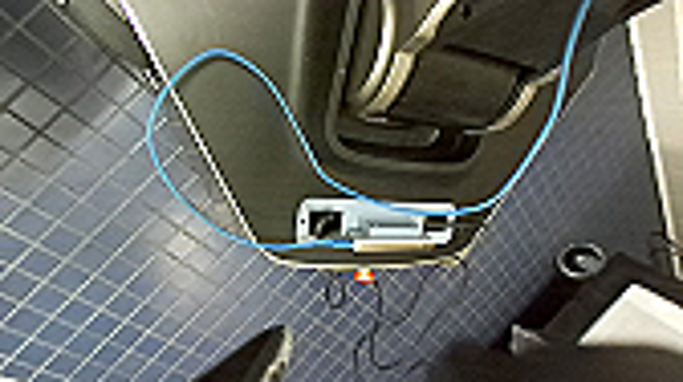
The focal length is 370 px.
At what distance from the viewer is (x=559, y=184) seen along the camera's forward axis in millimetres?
1111

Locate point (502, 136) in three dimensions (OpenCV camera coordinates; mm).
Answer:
(218, -86, 479)

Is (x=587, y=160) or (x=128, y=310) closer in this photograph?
(x=128, y=310)

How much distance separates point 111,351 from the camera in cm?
70.9

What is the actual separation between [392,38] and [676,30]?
1.104 m

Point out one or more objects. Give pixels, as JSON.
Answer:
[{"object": "blue cable", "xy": [217, 50]}]

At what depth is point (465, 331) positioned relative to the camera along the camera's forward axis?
1.181m

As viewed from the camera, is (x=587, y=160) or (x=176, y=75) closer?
(x=176, y=75)

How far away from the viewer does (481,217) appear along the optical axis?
504 mm

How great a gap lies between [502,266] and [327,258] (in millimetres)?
911

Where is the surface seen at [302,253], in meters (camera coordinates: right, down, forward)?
(-0.037, 0.058, 0.399)

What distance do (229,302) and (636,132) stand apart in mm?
1344

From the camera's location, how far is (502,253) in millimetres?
1117

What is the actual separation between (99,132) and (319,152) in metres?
0.412

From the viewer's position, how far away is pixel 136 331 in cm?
71.5

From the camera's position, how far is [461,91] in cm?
32.7

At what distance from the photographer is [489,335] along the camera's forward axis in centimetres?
124.8

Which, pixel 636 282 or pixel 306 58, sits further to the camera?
pixel 636 282
